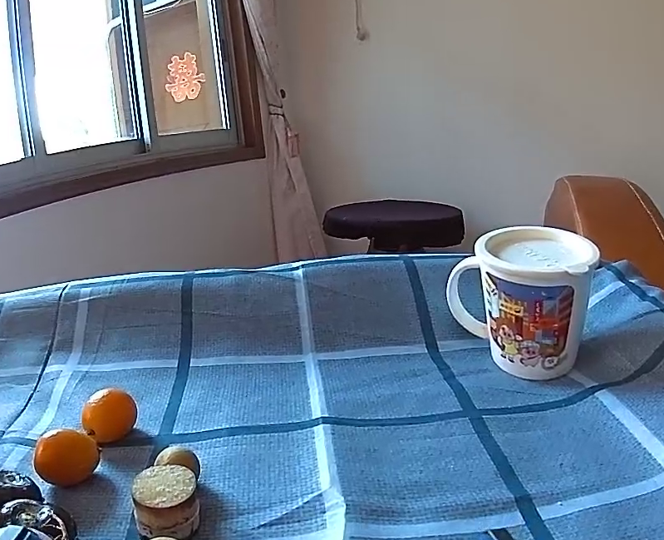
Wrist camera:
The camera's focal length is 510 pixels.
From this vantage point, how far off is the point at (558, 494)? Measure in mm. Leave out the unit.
244
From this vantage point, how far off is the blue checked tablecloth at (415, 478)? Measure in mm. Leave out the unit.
265
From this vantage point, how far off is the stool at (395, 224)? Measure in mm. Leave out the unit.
2055
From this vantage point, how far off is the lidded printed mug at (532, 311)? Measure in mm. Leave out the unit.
351
